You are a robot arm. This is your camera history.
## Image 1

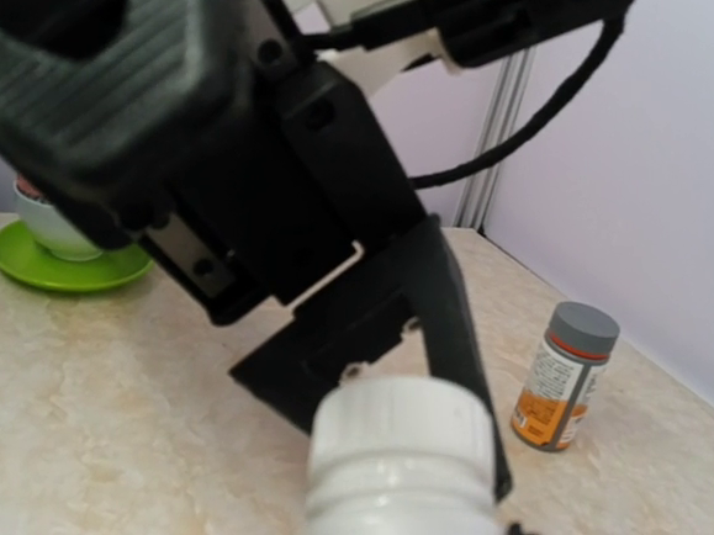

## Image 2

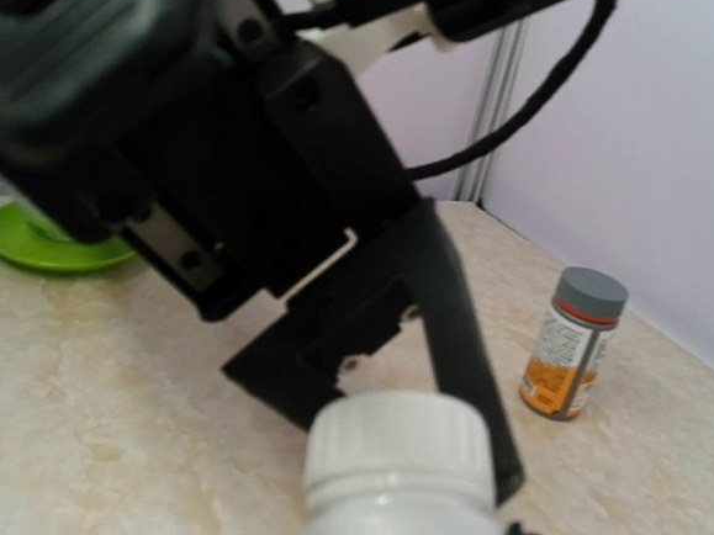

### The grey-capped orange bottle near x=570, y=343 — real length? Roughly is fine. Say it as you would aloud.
One hundred nineteen millimetres.

